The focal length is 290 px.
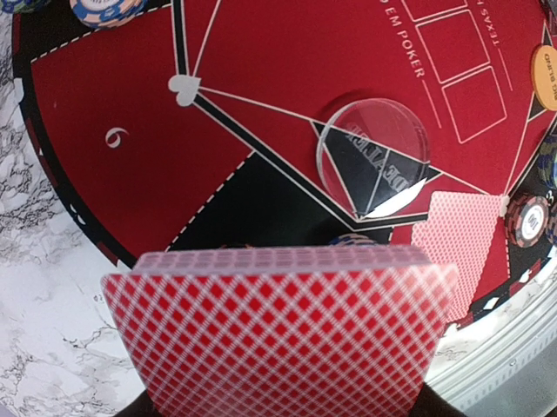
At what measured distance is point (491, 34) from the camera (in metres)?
0.127

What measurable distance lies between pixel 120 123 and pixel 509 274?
0.288m

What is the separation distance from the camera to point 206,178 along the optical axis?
0.464 feet

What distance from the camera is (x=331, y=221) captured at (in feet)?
0.510

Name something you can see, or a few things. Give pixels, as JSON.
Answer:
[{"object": "clear button", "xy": [372, 156]}]

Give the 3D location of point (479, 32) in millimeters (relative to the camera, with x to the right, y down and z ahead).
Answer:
(117, -110, 126)

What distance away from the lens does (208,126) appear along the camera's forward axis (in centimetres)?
13.3

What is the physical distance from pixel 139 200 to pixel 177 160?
30 mm

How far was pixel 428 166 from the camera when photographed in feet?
0.495

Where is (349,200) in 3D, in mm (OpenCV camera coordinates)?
(34, -7, 148)

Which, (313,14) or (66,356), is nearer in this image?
(313,14)

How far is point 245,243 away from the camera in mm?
155

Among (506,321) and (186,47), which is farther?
(506,321)

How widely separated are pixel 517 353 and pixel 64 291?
1.440ft

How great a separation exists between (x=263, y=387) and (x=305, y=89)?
0.125m

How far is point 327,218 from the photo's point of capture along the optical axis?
0.155 m

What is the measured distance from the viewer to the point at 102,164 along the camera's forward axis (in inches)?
5.22

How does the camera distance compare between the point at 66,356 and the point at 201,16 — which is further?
the point at 66,356
